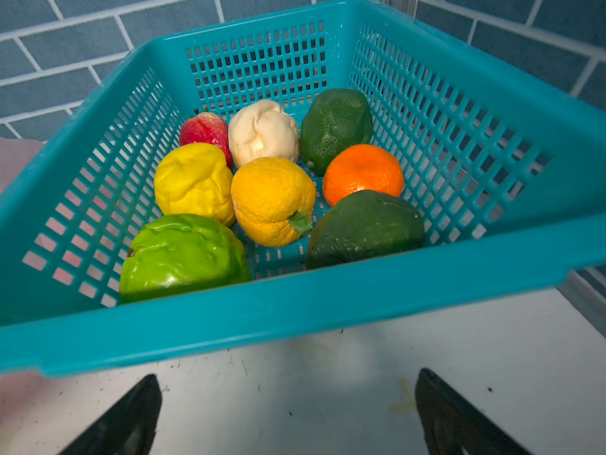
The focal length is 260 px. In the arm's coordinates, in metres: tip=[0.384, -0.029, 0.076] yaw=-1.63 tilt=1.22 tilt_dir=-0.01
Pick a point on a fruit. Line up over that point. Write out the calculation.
Fruit: at (268, 189)
Going straight down, the gripper lands at: (297, 419)
Gap right in the image ≈ -0.006 m
Gap up in the image ≈ 0.108 m
Image right, in the arm's axes = (cos(yaw), sin(yaw)) = (cos(-1.63), sin(-1.63)) = (-0.059, -0.998)
Image up, in the arm's axes = (-sin(yaw), cos(yaw)) = (0.998, -0.059)
Move = gap right × image right + gap up × image up = -0.006 × (-0.059, -0.998) + 0.108 × (0.998, -0.059) = (0.108, 0.000) m
New position = tip + move = (0.384, -0.029) + (0.108, 0.000) = (0.492, -0.029) m
Distance to move = √(0.108² + 0.000²) = 0.108 m
Lined up before moving (within 0.02 m)? 0.108 ≥ 0.02, so no
